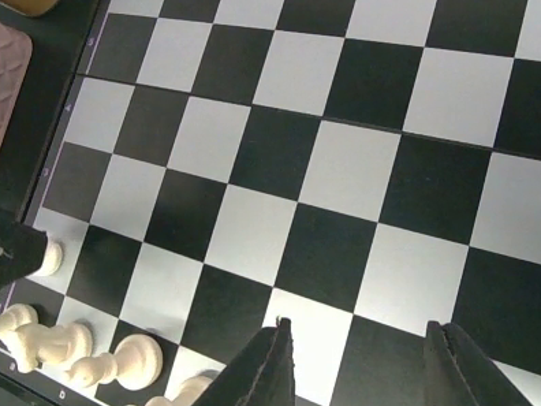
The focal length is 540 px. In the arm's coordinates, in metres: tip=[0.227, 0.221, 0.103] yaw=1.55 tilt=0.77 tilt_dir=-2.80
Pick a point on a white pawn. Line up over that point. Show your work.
White pawn: at (134, 364)
Spot straight below the gripper: (440, 335)
Error right in the picture ≈ -0.110 m
Error up in the picture ≈ -0.012 m
Picture right, in the arm's axes = (cos(yaw), sin(yaw)) = (cos(1.55), sin(1.55)) = (0.021, 1.000)
Picture up, in the arm's axes = (-sin(yaw), cos(yaw)) = (-1.000, 0.021)
Move = error right · picture right + error up · picture up = -0.110 · (0.021, 1.000) + (-0.012) · (-1.000, 0.021) = (0.010, -0.110) m
Goal = tip + move = (0.227, 0.221) + (0.010, -0.110) = (0.237, 0.111) m
Distance to move = √(0.010² + (-0.110)²) = 0.110 m
Lined up before the move (within 0.02 m)? 0.110 ≥ 0.02, so no
